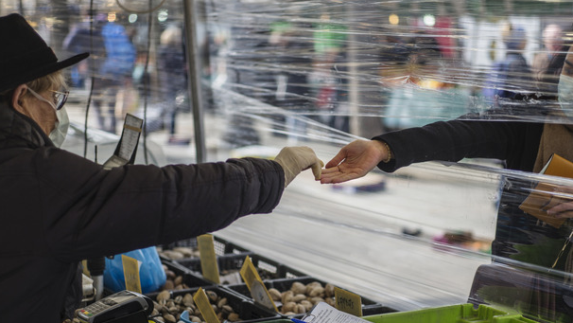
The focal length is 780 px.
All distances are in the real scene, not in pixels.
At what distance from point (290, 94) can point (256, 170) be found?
149 centimetres

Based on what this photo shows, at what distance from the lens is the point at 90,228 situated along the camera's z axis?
4.89 feet

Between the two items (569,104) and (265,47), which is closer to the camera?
(569,104)

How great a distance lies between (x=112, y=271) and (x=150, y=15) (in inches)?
63.1

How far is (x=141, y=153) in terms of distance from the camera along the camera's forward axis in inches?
161

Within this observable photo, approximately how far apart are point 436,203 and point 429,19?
1.94ft

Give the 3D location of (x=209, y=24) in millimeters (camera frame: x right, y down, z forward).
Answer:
(-369, -658, 3812)

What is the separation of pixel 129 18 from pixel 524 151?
2.59m

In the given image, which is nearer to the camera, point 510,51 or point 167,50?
point 510,51

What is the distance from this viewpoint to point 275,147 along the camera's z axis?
3.41m

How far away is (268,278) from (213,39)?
1.29 meters

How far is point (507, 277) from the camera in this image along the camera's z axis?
6.91ft

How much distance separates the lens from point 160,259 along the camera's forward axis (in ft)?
11.0

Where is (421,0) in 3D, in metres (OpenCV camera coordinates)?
(0.38, -0.45, 2.22)

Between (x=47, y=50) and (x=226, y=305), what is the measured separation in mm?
1239

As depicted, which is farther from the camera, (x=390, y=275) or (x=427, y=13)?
(x=390, y=275)

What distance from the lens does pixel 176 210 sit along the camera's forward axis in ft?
5.18

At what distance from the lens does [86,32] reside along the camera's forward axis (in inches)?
160

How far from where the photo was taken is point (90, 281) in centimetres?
277

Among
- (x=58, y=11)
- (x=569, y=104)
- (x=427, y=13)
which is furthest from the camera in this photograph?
(x=58, y=11)

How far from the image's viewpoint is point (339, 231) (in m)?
3.04

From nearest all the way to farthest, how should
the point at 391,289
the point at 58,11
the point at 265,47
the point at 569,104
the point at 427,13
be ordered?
1. the point at 569,104
2. the point at 427,13
3. the point at 391,289
4. the point at 265,47
5. the point at 58,11

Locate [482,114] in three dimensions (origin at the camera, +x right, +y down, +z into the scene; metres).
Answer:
(0.53, -0.13, 2.08)
